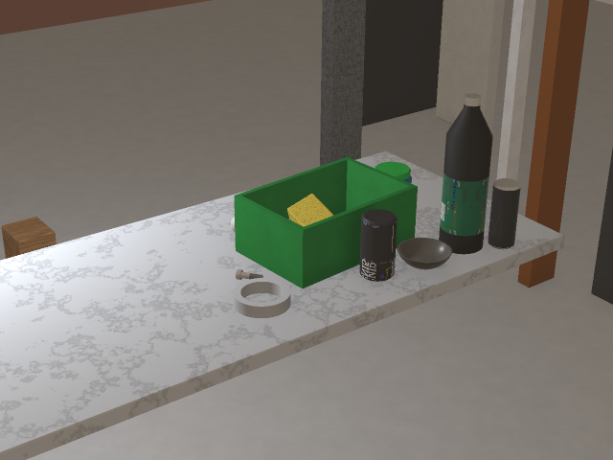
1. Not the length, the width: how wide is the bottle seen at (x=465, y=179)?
About 0.09 m, judging by the image.
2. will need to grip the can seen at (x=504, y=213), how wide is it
I'd put it at 0.05 m.
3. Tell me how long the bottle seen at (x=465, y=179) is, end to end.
around 0.32 m
